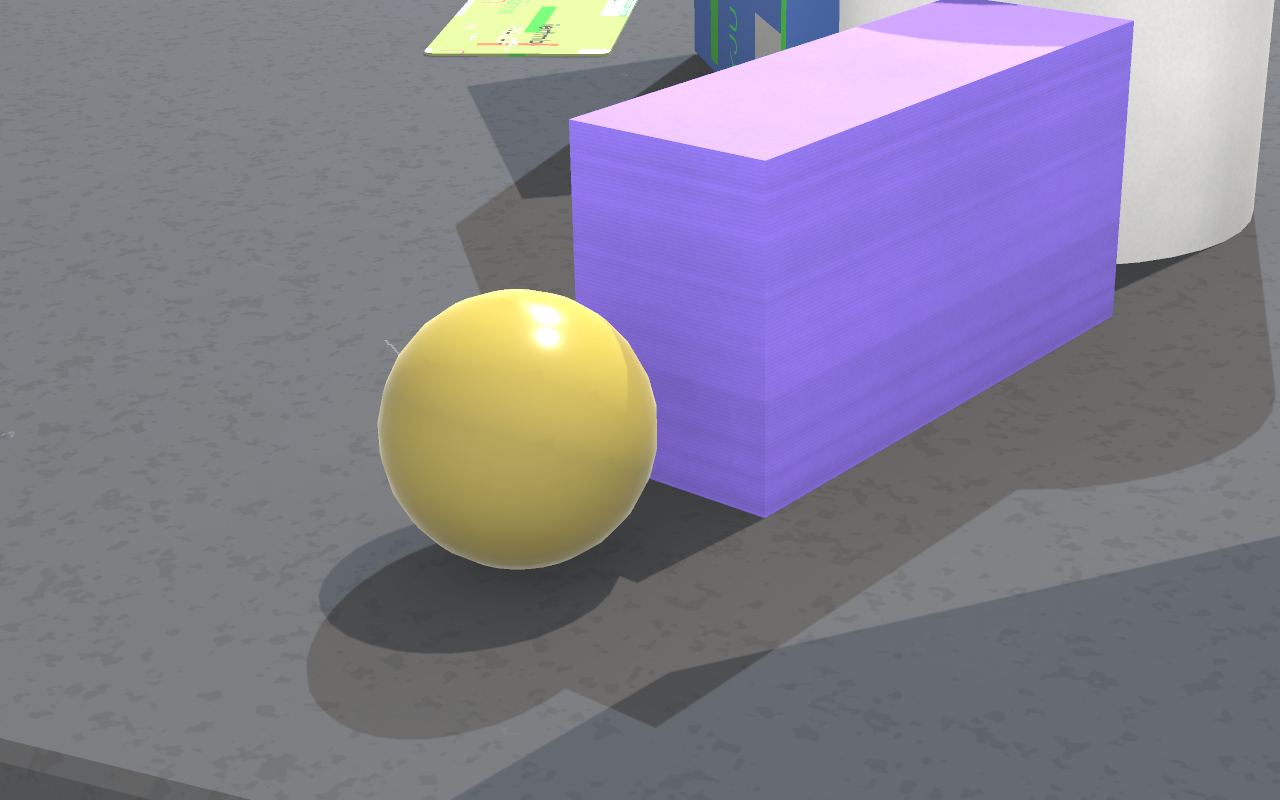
[request] How far does the ball located at (517, 429) lie from the point of view of this shot in centimeters?
[reply] approximately 27.1 centimeters
[request] Which one is closer up, the spot at (1231, 364) or the block located at (853, 234)?
[reply] the block located at (853, 234)
[request] how about the spot at (409, 490), is it farther than 15 centimeters from the camera
[reply] yes
